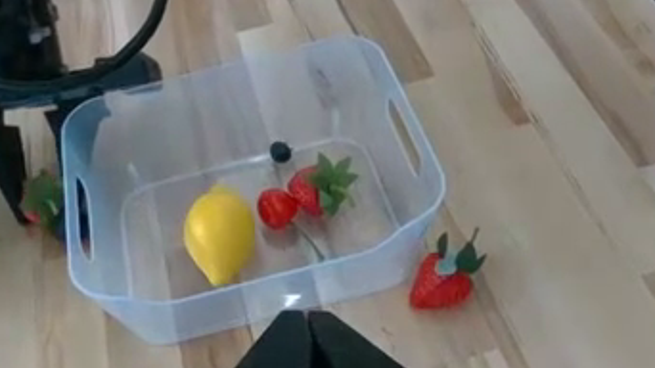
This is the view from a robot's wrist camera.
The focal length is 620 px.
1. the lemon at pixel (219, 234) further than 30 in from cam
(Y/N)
N
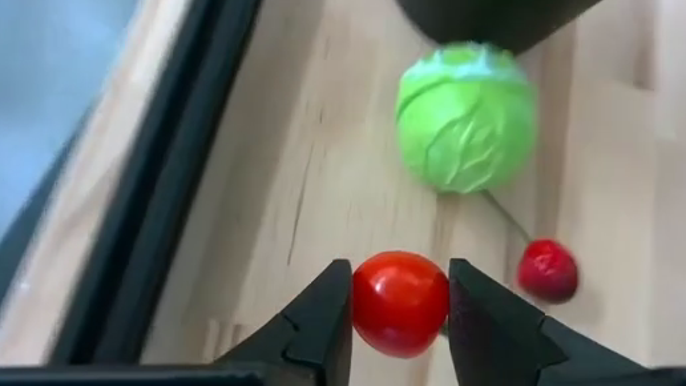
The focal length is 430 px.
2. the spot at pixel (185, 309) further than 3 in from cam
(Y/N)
Y
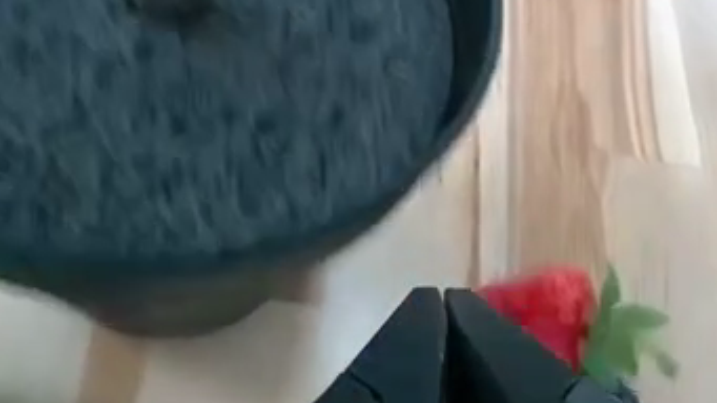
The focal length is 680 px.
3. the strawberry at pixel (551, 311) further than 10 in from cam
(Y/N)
N
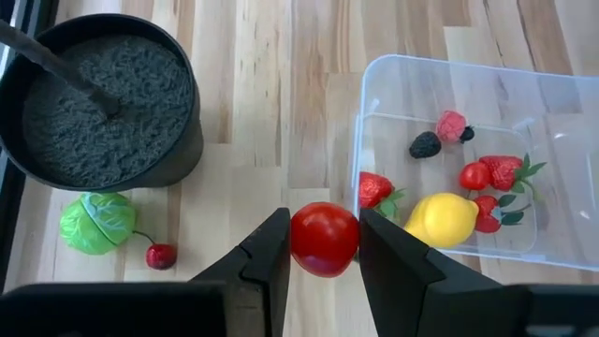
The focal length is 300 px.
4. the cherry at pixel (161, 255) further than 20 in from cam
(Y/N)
N
